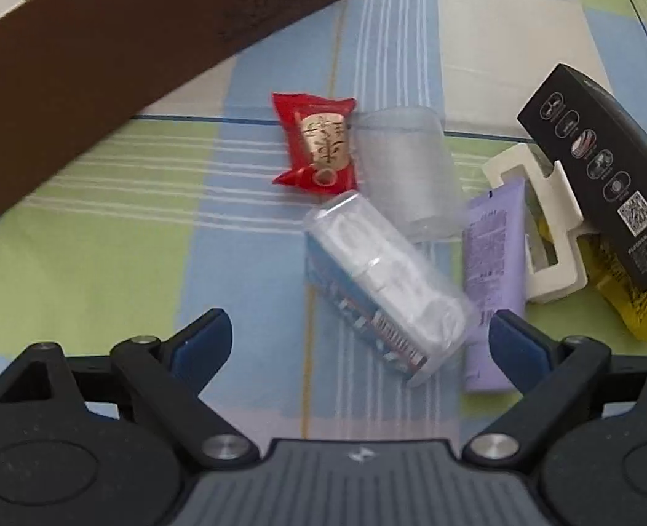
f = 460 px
Prompt: Quick one: depth of pixel <142, 144>?
Response: 0.272 metres

Prompt: Quick one: depth of pixel <87, 17>?
Response: 0.193 metres

Prompt: Quick one: depth of pixel <333, 149>?
Response: 0.243 metres

